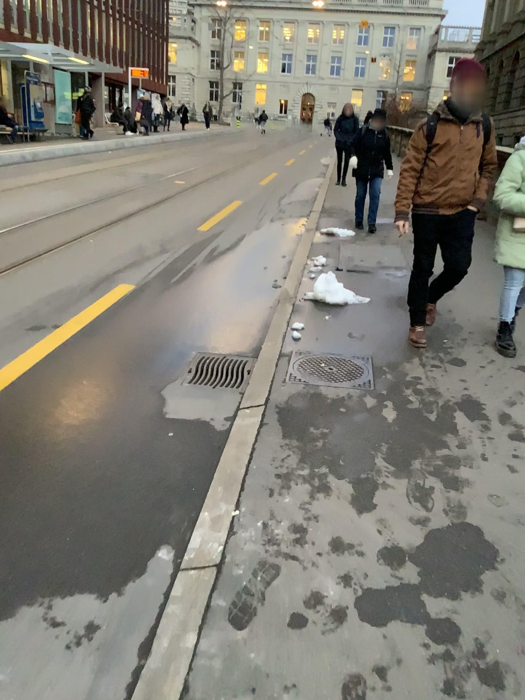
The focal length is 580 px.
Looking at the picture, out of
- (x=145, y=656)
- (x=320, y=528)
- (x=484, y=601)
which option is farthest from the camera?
(x=320, y=528)

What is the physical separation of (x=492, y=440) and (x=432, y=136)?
1973mm

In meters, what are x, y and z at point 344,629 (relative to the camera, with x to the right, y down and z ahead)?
(0.25, 0.86, 1.74)

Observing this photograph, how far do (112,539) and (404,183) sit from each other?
2.81 meters

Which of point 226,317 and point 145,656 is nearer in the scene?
point 145,656

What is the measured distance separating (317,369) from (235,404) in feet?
2.04

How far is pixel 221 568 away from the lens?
77.7 inches

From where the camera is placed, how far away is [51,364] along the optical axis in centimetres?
371

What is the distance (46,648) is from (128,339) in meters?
2.61

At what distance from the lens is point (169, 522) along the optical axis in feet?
7.52

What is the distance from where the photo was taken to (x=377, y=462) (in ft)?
8.58

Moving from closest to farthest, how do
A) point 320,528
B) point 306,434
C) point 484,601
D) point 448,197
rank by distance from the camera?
1. point 484,601
2. point 320,528
3. point 306,434
4. point 448,197

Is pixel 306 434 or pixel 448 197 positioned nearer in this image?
pixel 306 434

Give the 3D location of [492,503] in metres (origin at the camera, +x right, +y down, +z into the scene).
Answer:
(0.92, 0.64, 2.33)

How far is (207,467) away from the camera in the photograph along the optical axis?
2.66m

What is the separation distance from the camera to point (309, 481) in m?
2.46

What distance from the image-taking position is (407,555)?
2.05 m

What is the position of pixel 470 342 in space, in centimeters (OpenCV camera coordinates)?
(148, 0, 412)

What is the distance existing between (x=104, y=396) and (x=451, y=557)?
206cm

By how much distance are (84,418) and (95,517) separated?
0.84m

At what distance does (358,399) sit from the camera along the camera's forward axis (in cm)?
322

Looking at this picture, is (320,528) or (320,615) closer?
(320,615)

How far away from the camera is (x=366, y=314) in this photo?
15.0ft
